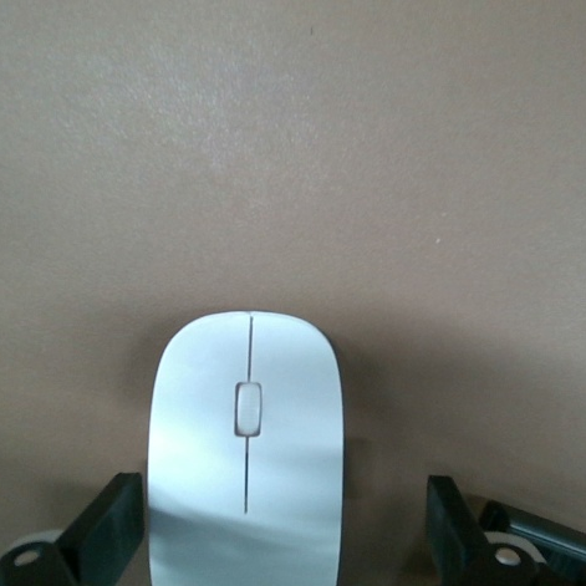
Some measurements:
For the gripper to line up with the mouse near (246, 454), what vertical move in the end effector's frame is needed? Reply in plain English.
The gripper's vertical error to the mouse near (246, 454), expressed in its own frame, is 1.9 centimeters up.
how far left-right is the mouse near (246, 454) relative to the hand
Reply in plain English.
Lining my fingers up with the mouse near (246, 454) takes a sideways move of 1.0 centimeters left.
Estimate how far from the lens the mouse near (246, 454) is. Reply in plain English.
The z-distance from the camera to the mouse near (246, 454) is 14.3 centimeters.
